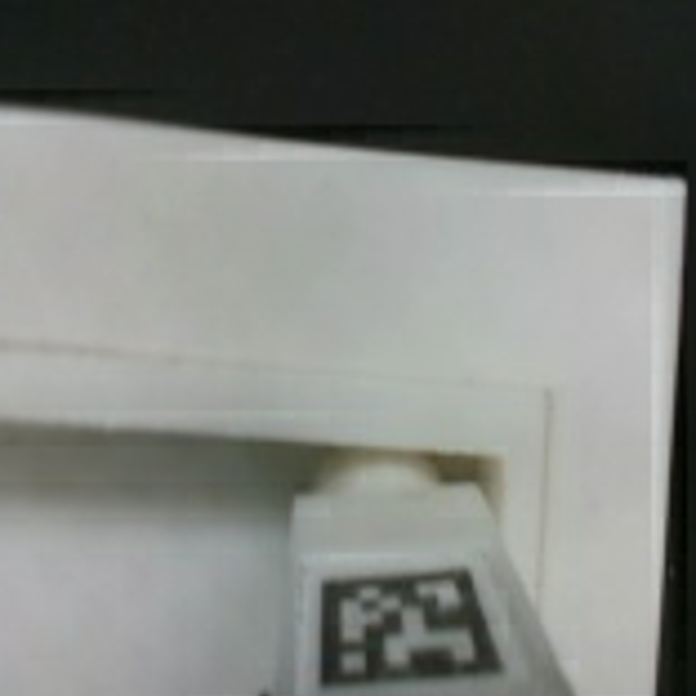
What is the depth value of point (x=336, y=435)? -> approximately 117mm
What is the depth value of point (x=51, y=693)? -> approximately 148mm
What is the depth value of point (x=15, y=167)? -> approximately 114mm
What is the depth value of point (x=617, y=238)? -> approximately 116mm
